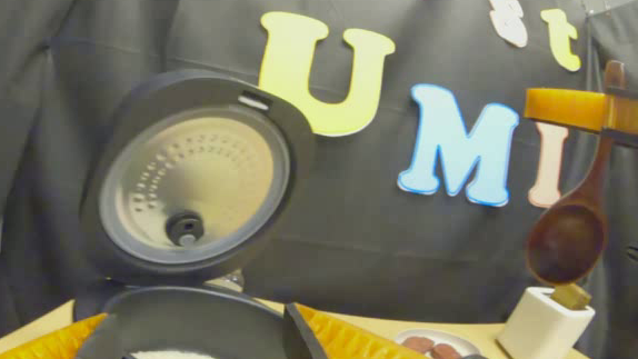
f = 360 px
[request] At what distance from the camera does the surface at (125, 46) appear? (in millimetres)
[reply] Approx. 777 millimetres.
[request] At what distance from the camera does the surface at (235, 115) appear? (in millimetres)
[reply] Approx. 328 millimetres.
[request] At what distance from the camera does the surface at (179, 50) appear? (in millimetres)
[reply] Approx. 838 millimetres.
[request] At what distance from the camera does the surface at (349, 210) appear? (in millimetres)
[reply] Approx. 947 millimetres.
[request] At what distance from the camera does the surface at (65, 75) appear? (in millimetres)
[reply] Approx. 753 millimetres.
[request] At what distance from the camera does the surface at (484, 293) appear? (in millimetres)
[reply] Approx. 1015 millimetres.
